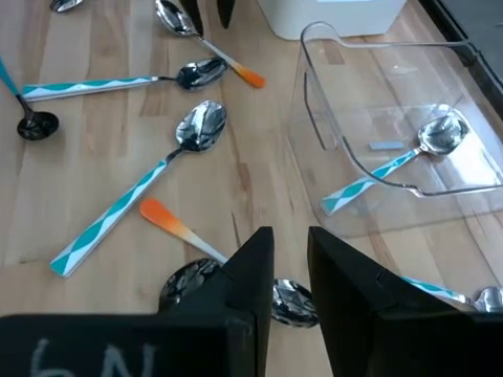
The spoon bowl at (292, 302) lies roughly fifteen centimetres from the fingertips.
